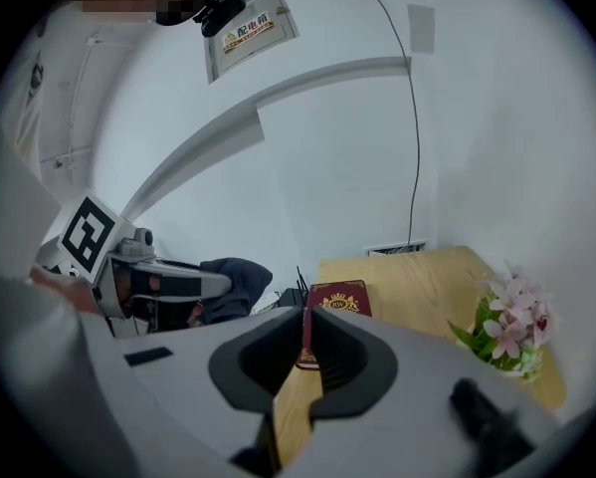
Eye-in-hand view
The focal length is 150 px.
| pixel [346, 134] z distance from camera | 49.3 cm |
| nearer of pixel [260, 125] and pixel [224, 265] | pixel [224, 265] |
| pixel [282, 280] range from camera | 105.2 cm |
| depth reading for pixel [179, 180] | 94.8 cm |
| more remote of pixel [433, 326] and pixel [329, 196] | pixel [329, 196] |
| pixel [179, 180] distance from pixel [433, 326] | 155.1 cm |
| distance pixel [329, 196] to pixel [224, 265] | 55.3 cm |
